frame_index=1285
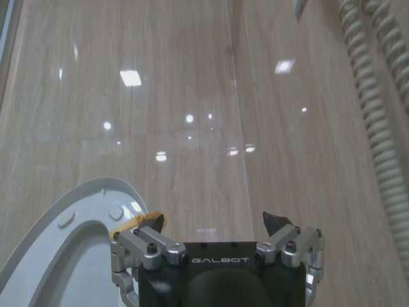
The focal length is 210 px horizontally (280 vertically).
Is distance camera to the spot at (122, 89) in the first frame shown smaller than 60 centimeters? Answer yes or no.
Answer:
No
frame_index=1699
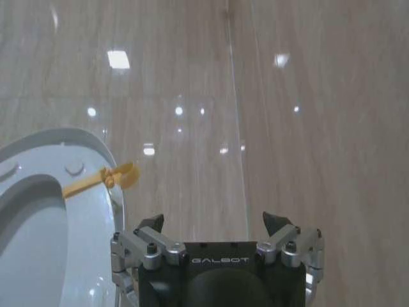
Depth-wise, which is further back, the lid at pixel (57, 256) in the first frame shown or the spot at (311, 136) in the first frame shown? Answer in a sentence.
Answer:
The lid at pixel (57, 256) in the first frame shown is farther.
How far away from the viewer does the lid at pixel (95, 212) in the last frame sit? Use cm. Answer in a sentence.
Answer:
The lid at pixel (95, 212) in the last frame sits about 35.0 centimeters away.
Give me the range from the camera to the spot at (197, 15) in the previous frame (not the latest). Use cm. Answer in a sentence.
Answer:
It's 102.2 centimeters away.
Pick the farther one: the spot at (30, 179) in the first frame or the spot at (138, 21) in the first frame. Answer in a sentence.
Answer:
The spot at (138, 21) in the first frame is more distant.
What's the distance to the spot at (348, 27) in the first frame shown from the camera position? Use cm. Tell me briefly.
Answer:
Roughly 20.5 centimeters.
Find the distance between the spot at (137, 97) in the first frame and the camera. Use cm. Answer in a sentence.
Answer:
The camera is 88.3 centimeters from the spot at (137, 97) in the first frame.
